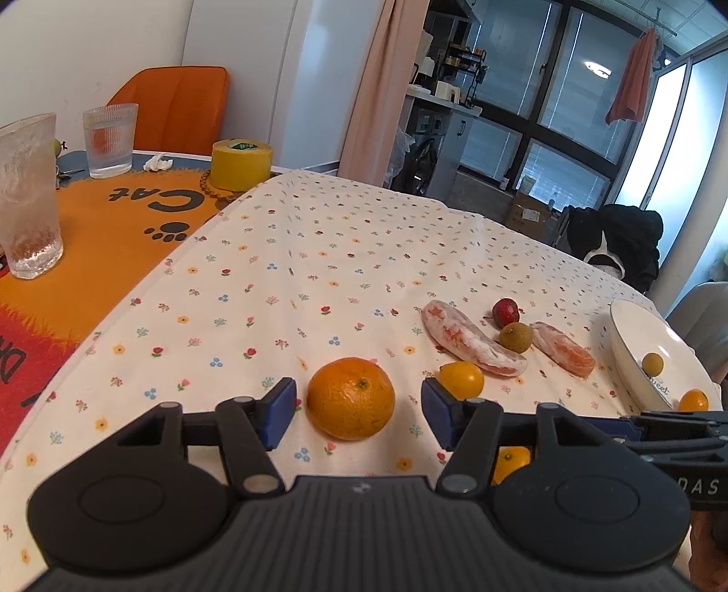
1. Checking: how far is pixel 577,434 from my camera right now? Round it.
roughly 7 cm
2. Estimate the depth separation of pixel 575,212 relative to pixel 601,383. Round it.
roughly 85 cm
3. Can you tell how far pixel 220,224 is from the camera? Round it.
roughly 28 cm
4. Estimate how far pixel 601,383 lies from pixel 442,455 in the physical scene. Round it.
roughly 19 cm
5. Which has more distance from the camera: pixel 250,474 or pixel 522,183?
pixel 522,183
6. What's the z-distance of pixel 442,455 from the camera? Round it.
roughly 17 cm
